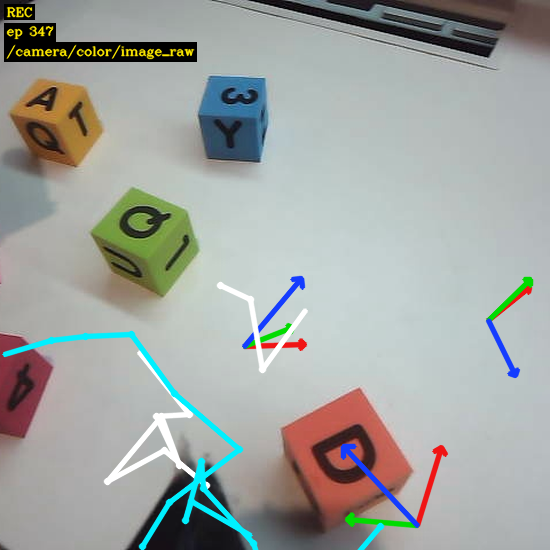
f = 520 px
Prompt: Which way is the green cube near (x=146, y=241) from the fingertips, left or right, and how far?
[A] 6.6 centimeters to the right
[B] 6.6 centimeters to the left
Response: B

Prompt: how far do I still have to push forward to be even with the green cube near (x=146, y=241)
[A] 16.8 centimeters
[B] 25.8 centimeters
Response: B

